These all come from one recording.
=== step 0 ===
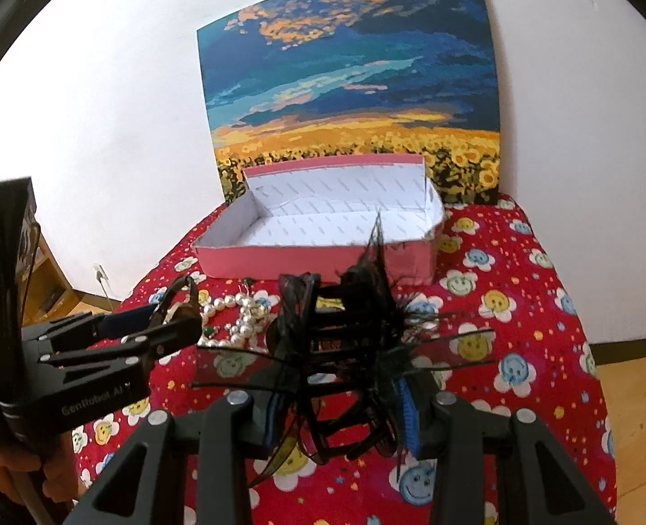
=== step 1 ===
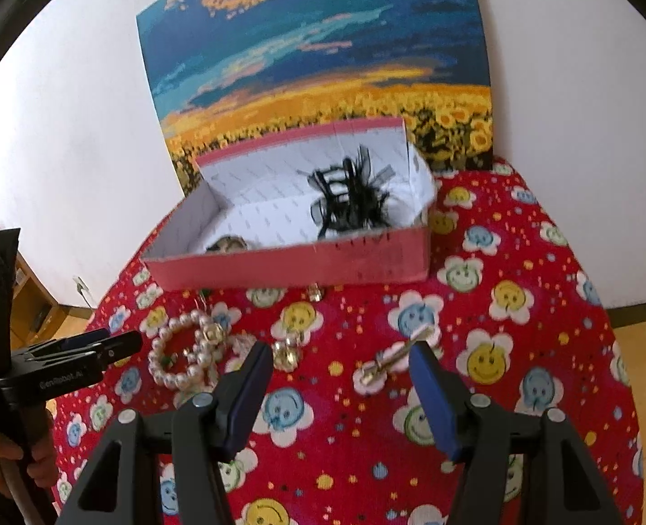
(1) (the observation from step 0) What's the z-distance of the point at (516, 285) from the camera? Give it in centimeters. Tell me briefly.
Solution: Its depth is about 23.5 centimeters.
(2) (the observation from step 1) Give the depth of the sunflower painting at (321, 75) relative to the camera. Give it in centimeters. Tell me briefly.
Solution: Looks like 29.9 centimeters.
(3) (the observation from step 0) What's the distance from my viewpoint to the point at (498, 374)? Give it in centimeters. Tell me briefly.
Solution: Its depth is about 16.7 centimeters.
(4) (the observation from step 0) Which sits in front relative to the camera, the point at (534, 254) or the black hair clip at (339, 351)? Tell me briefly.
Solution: The black hair clip at (339, 351) is nearer the lens.
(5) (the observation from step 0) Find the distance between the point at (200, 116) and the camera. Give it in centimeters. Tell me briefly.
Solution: The camera is 49.1 centimeters from the point at (200, 116).
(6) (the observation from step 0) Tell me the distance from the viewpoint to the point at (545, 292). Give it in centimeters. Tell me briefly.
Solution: 21.7 centimeters, roughly.
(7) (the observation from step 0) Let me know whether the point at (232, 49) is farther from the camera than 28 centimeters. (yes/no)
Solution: Yes.
